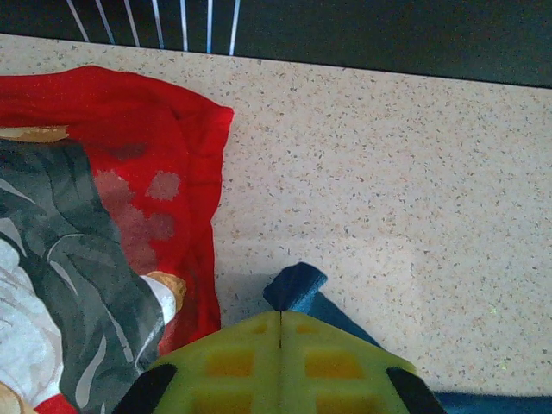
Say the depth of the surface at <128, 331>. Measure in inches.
It's roughly 7.1 in from the lens.
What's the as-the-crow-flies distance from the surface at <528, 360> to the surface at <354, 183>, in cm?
Looks like 20.8 cm.
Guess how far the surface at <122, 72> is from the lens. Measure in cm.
Maybe 24.5 cm.
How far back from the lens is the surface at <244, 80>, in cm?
Roughly 27.7 cm.
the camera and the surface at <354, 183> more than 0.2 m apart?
yes
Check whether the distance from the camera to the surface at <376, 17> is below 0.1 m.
no
